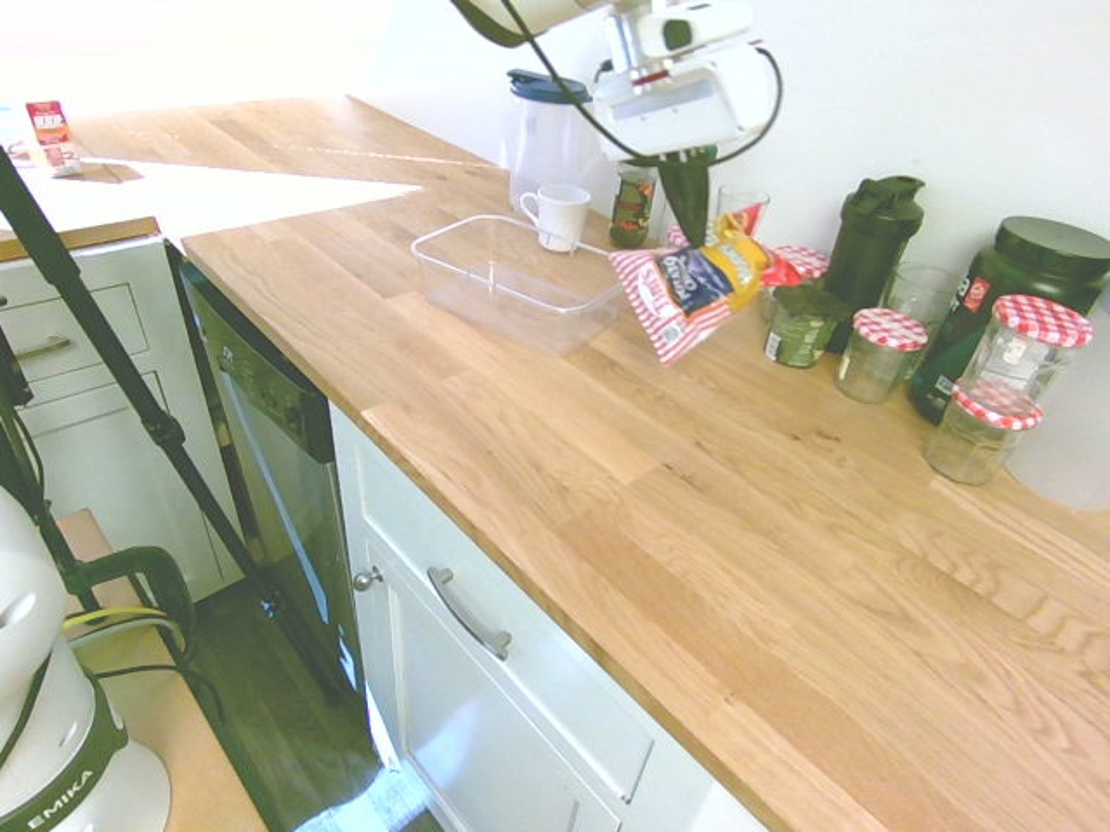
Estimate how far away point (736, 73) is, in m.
0.569
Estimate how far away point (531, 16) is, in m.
0.561
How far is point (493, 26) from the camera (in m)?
0.574
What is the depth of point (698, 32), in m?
0.556
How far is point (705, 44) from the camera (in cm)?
56.6
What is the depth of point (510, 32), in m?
0.580
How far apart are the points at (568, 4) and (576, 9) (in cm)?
1.1
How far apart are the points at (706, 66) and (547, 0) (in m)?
0.144
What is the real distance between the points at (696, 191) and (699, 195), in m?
0.007
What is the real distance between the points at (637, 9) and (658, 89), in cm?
7.2
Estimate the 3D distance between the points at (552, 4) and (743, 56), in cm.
16.6
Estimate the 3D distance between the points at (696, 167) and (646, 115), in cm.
7.1
